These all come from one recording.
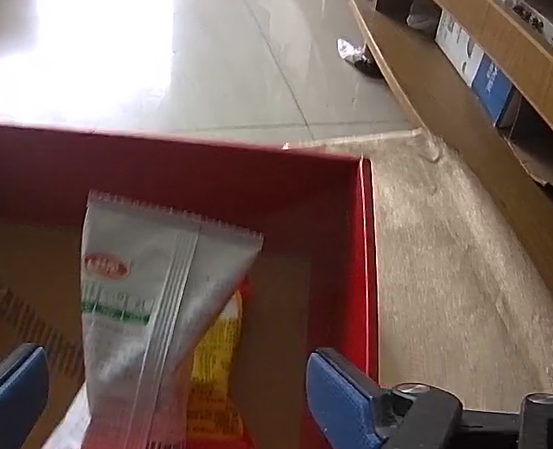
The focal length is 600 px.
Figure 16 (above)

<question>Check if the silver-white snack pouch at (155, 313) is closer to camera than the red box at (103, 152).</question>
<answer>yep</answer>
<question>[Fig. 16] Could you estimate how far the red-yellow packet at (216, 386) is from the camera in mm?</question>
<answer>247 mm</answer>
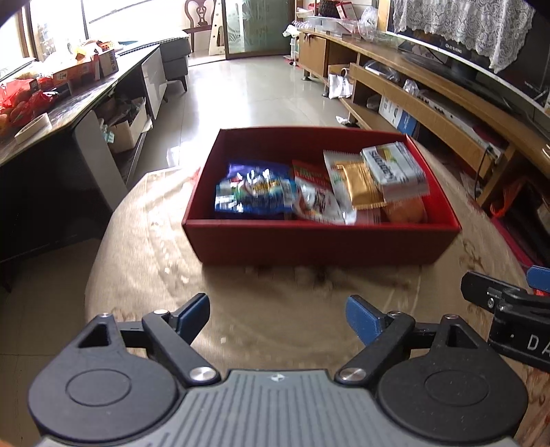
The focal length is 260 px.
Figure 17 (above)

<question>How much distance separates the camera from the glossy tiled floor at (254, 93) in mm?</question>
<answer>1323 mm</answer>
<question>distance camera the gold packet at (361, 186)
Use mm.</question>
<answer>263 mm</answer>
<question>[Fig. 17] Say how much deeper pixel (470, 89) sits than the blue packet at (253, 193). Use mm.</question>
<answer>222 mm</answer>
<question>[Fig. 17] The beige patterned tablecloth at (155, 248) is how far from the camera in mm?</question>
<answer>288 mm</answer>
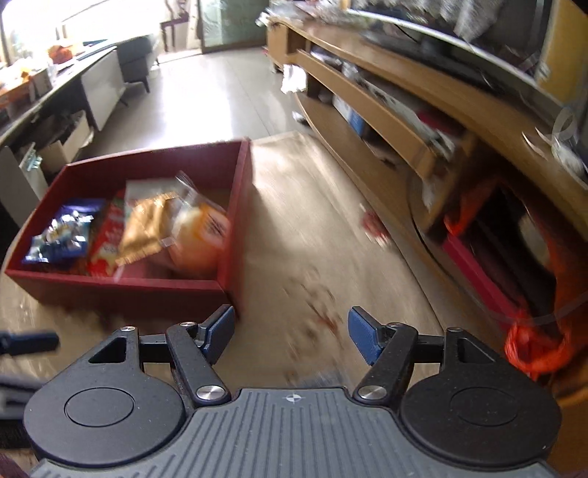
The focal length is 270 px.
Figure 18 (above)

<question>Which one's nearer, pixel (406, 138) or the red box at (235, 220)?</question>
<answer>the red box at (235, 220)</answer>
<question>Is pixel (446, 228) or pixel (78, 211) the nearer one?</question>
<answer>pixel (78, 211)</answer>
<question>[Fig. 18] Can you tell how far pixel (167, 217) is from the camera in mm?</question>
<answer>221 mm</answer>
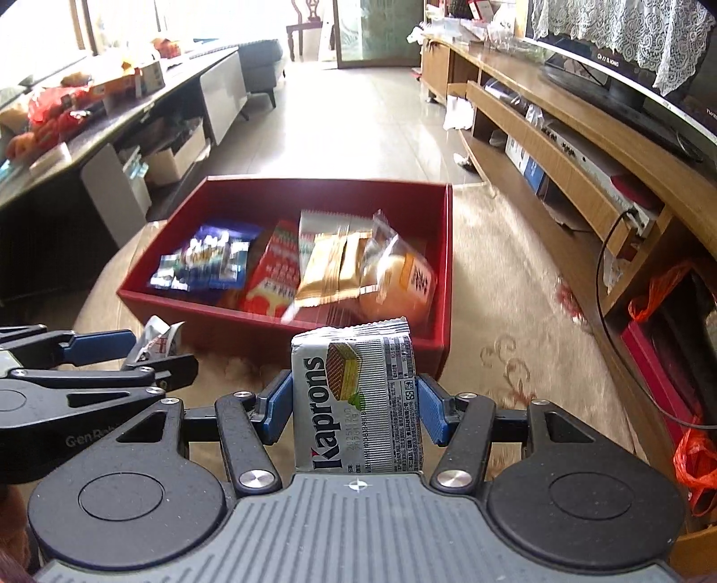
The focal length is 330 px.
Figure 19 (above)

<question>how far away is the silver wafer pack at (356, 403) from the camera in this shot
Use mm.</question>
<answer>127 mm</answer>
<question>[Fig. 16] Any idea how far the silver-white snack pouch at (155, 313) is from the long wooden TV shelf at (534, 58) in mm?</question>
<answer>462 mm</answer>
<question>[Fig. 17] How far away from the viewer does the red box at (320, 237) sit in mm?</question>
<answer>228 mm</answer>
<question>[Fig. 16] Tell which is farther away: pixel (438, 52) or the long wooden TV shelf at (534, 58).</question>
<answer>pixel (438, 52)</answer>
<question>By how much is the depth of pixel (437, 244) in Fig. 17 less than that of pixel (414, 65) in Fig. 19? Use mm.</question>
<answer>1883 mm</answer>
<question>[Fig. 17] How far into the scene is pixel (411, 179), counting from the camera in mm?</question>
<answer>238 mm</answer>
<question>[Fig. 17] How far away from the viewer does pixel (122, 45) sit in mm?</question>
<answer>1178 mm</answer>
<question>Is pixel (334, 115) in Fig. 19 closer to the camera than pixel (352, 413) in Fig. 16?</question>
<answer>nope</answer>
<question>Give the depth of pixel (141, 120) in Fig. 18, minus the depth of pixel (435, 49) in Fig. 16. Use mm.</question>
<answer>193 mm</answer>
